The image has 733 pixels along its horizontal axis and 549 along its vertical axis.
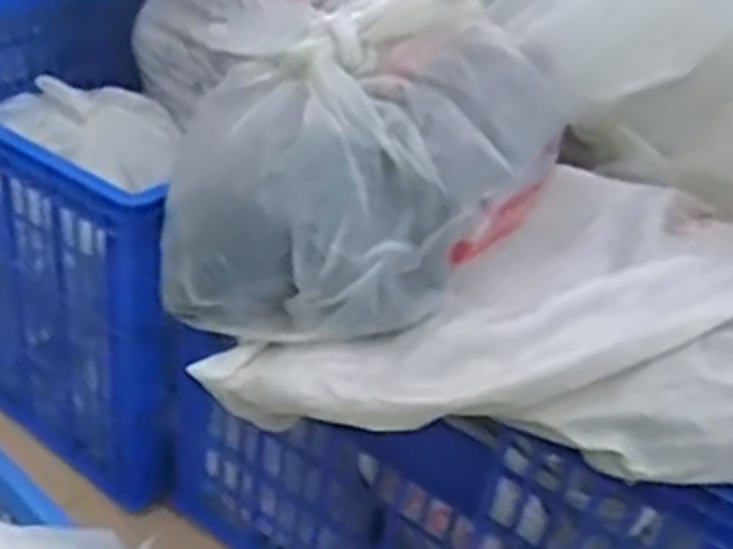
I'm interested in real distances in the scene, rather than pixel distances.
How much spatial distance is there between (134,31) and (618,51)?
932 mm

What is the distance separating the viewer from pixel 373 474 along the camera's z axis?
1186 mm

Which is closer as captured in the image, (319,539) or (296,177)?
(296,177)

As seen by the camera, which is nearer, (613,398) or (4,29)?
(613,398)

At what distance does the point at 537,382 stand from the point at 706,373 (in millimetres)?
131

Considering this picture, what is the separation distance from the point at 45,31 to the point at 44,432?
704 millimetres

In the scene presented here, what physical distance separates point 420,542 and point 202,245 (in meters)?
0.482

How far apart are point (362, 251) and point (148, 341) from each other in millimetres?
448

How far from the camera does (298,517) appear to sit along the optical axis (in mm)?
1308

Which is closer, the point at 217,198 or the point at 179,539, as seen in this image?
the point at 217,198

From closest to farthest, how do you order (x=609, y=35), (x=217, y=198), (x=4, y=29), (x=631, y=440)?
(x=631, y=440) → (x=217, y=198) → (x=609, y=35) → (x=4, y=29)

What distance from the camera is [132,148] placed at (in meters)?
1.539

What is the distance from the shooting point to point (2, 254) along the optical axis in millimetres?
1406

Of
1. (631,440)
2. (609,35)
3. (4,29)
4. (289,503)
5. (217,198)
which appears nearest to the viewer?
(631,440)

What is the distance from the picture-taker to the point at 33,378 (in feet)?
4.904

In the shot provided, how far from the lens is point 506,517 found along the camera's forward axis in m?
1.081

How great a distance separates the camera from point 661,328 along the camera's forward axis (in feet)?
2.847

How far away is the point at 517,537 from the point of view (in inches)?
42.46

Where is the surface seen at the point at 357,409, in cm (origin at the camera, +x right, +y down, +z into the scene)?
(-0.8, 11.6, 87.7)

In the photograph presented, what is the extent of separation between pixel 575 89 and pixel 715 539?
517mm

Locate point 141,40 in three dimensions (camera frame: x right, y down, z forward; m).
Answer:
(-0.385, -0.397, 1.756)

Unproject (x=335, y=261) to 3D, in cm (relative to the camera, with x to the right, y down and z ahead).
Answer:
(-2.7, -1.0, 88.2)

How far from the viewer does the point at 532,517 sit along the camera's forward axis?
41.77 inches
